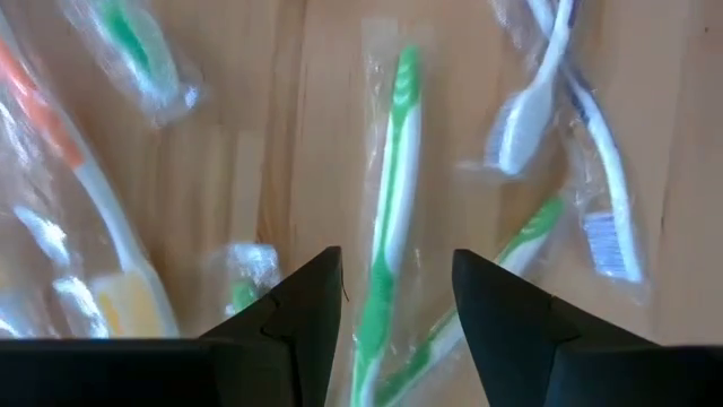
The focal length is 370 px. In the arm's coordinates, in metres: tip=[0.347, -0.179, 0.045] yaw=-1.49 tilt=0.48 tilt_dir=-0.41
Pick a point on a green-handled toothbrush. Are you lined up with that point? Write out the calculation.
Green-handled toothbrush: at (389, 215)
Spot straight below the gripper: (378, 264)
Error right in the image ≈ 0.003 m
Error up in the image ≈ 0.017 m
Image right, in the arm's axes = (cos(yaw), sin(yaw)) = (cos(-1.49), sin(-1.49)) = (0.081, -0.997)
Image up, in the arm's axes = (-sin(yaw), cos(yaw)) = (0.997, 0.081)
Move = error right × image right + error up × image up = 0.003 × (0.081, -0.997) + 0.017 × (0.997, 0.081) = (0.017, -0.002) m
Goal = tip + move = (0.347, -0.179) + (0.017, -0.002) = (0.364, -0.181) m
Distance to move = √(0.017² + (-0.002)²) = 0.017 m
Lined up (within 0.02 m)? 0.017 < 0.02, so yes
